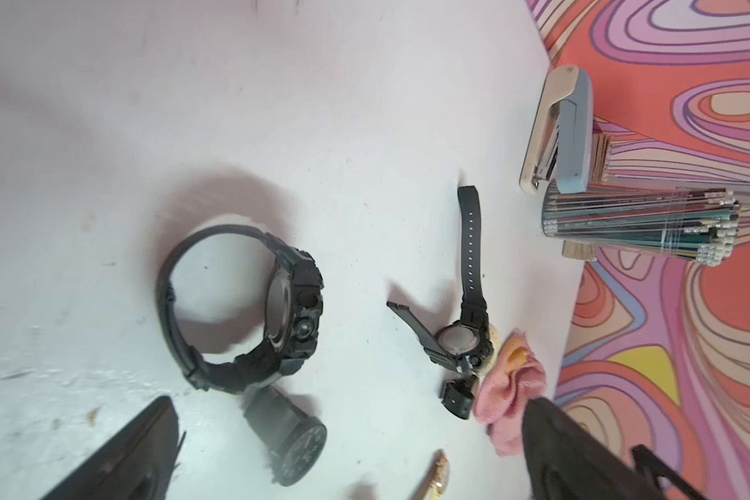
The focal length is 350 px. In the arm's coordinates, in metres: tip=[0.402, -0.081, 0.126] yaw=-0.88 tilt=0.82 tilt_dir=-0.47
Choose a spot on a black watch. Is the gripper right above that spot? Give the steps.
Black watch: at (294, 303)
Where the gripper would land: (190, 300)
Offset right in the picture ≈ 0.029 m
Offset up in the picture ≈ 0.004 m
Picture right, in the arm's axes = (cos(yaw), sin(yaw)) = (cos(-0.88), sin(-0.88)) = (0.637, -0.771)
Picture up, in the arm's axes = (-sin(yaw), cos(yaw)) = (0.771, 0.637)
Move = offset right × picture right + offset up × picture up = 0.029 × (0.637, -0.771) + 0.004 × (0.771, 0.637) = (0.022, -0.020) m
New position = tip + move = (0.402, -0.081) + (0.022, -0.020) = (0.424, -0.101) m
Length of the move = √(0.022² + (-0.020)²) = 0.030 m
Lined up (within 0.02 m)? 0.030 ≥ 0.02, so no
